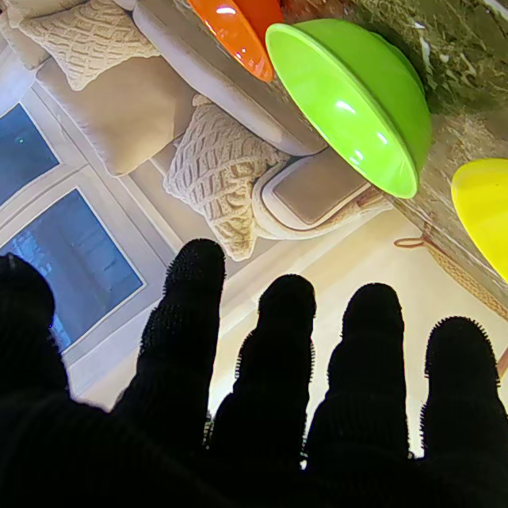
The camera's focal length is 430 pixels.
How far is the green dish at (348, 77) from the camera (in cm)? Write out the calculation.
Physical span: about 11.3 cm
Edges: (302, 22), (423, 167)
Span in pixels = sqrt((423 - 302)^2 + (167 - 22)^2) = 189 px
Distance from the camera = focal length * physical span / span in pixels = 430 * 11.3 / 189 = 25.7 cm
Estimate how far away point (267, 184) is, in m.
0.63
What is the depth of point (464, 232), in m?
0.41
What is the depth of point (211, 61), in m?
0.72
